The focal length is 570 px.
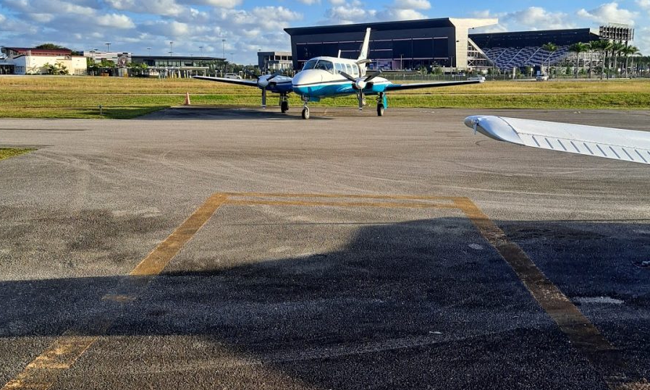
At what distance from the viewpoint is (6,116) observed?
1128 inches

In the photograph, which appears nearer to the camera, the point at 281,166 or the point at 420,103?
the point at 281,166

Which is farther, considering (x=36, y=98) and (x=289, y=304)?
(x=36, y=98)

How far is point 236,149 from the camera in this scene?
17.3m

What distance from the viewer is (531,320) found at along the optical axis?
5.41 m

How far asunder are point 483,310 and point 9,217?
7470 mm

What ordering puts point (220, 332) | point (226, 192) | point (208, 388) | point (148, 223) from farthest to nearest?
point (226, 192)
point (148, 223)
point (220, 332)
point (208, 388)

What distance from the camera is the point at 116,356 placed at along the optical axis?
464 centimetres

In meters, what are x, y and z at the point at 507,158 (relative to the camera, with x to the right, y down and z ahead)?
(5.04, -1.00, 15.78)

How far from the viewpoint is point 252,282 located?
6.40m

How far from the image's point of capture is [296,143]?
18.9 m

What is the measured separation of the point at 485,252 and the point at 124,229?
17.2ft

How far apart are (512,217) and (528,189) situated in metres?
2.56

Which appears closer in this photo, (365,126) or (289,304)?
(289,304)

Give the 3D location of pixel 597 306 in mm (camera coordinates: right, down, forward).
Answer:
(2746, 1123, 5743)

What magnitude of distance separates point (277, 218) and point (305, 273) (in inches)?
108

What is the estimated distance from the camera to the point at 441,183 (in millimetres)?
12286

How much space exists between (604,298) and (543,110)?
33.5m

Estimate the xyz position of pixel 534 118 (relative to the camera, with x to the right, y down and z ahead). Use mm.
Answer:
(10992, -4025, 29910)

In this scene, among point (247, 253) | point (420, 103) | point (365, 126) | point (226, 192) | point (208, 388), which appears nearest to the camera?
point (208, 388)

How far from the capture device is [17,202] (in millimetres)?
10128

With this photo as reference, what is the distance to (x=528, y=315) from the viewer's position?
5.51m

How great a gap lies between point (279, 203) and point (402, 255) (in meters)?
3.50
